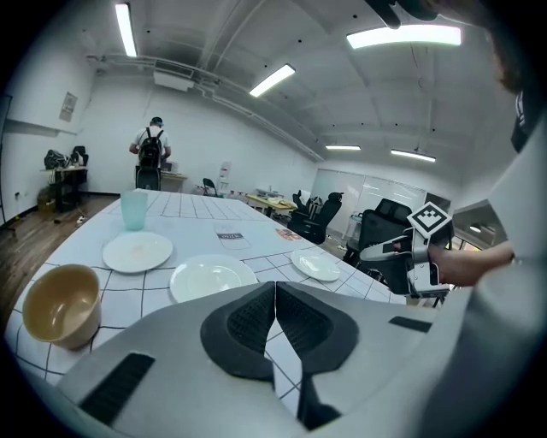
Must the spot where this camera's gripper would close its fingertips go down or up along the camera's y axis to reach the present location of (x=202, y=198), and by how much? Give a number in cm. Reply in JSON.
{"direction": "up", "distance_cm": 19.9}

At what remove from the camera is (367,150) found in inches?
158.83

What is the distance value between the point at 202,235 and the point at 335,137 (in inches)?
232.37

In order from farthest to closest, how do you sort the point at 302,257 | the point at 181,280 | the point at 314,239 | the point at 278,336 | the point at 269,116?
the point at 269,116
the point at 314,239
the point at 302,257
the point at 181,280
the point at 278,336

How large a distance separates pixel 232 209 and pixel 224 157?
3398 mm

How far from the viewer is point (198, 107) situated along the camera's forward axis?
2533 mm

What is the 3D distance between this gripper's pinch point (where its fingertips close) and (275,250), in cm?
30.2

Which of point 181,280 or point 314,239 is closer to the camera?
point 181,280

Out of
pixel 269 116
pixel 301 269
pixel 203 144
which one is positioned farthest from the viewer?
pixel 269 116

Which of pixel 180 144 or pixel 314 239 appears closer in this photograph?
pixel 314 239

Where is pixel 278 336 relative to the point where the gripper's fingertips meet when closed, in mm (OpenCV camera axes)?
(-2, 113, 34)

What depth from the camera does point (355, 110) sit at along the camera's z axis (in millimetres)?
2761

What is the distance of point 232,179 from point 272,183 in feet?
4.933

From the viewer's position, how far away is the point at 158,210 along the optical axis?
16.57 inches

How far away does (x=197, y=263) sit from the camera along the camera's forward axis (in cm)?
23.3

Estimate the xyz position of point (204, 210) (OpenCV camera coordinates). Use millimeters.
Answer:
(-343, -39, 594)

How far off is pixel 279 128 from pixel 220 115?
71.99 inches

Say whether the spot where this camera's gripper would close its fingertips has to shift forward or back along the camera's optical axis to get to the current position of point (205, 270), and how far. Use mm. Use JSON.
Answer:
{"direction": "forward", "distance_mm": 114}

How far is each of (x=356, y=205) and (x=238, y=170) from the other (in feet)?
14.115

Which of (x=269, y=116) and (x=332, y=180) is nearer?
(x=269, y=116)

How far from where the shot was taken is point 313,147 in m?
4.945

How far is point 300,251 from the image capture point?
0.444m

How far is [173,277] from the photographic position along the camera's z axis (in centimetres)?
17.3

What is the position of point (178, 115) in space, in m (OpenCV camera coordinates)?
(-2.458, -2.644, 2.326)

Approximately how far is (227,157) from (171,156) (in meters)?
1.557

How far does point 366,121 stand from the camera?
2958 millimetres

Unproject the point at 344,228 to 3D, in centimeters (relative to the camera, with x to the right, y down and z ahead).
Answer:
(264.6, 38.5, 452.2)
